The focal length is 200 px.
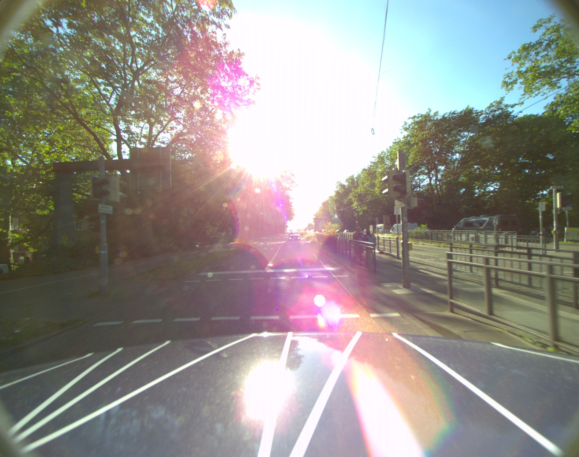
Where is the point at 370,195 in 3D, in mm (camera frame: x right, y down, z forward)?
(18317, -8007, 46449)

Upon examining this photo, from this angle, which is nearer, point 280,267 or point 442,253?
point 280,267

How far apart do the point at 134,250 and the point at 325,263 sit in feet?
35.9

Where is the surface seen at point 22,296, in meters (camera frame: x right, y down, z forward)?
(-7.29, 1.79, 5.52)

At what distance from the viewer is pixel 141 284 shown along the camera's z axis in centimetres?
686

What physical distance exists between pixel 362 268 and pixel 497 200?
31139 mm

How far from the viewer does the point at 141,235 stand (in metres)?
13.3

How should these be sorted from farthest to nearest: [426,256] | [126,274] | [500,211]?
1. [500,211]
2. [426,256]
3. [126,274]

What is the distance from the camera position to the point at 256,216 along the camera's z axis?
57.6 meters

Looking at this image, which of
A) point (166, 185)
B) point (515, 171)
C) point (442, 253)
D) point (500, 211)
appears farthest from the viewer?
point (515, 171)

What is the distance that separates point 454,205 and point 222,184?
1374 inches

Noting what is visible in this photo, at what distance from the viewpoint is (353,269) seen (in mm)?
8324

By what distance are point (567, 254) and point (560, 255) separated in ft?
1.48

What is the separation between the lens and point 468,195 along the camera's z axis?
2781 centimetres

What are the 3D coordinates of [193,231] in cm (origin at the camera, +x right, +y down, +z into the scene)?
(-948, 4, 1990)

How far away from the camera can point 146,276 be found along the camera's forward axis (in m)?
7.87

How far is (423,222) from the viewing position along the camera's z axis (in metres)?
37.4

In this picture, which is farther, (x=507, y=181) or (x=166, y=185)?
(x=507, y=181)

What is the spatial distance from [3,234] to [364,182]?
60.5 m

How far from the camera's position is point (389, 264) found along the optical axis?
9.23m

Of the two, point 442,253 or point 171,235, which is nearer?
point 442,253

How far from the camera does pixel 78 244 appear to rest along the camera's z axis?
9.03 metres

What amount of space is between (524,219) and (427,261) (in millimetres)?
27263
